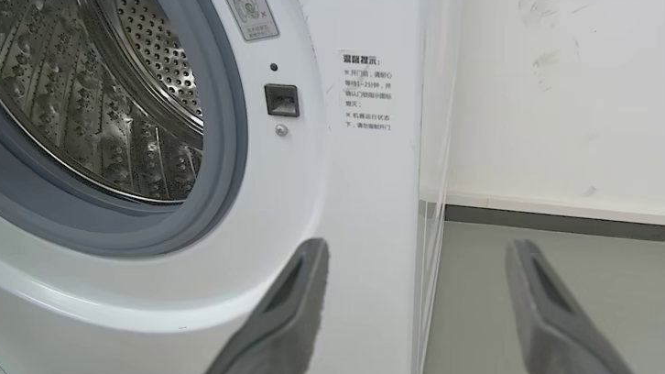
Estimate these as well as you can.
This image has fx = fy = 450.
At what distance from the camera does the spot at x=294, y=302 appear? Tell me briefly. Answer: The spot at x=294, y=302 sits about 0.09 m away.
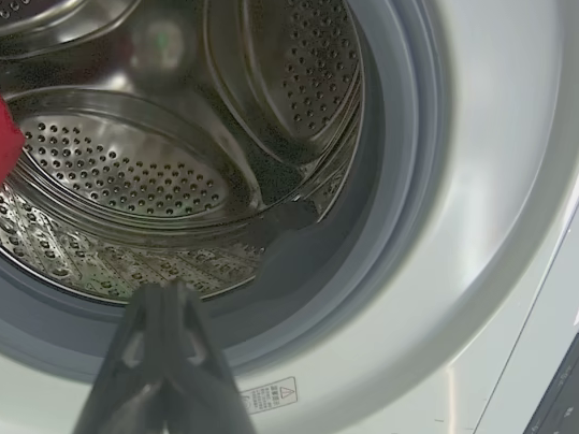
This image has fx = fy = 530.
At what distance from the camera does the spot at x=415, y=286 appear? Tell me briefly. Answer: The spot at x=415, y=286 sits about 0.36 m away.
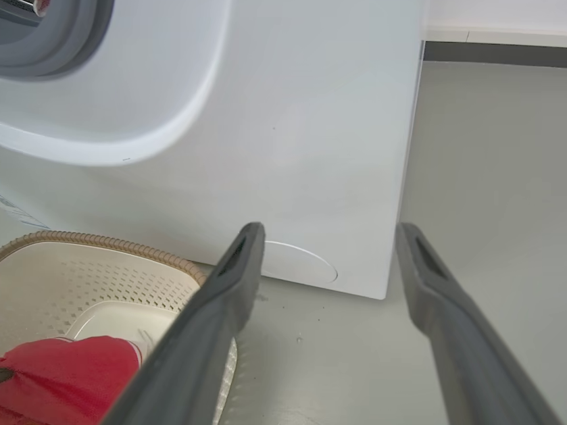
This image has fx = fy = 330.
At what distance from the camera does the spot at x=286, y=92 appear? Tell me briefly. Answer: The spot at x=286, y=92 sits about 0.18 m away.
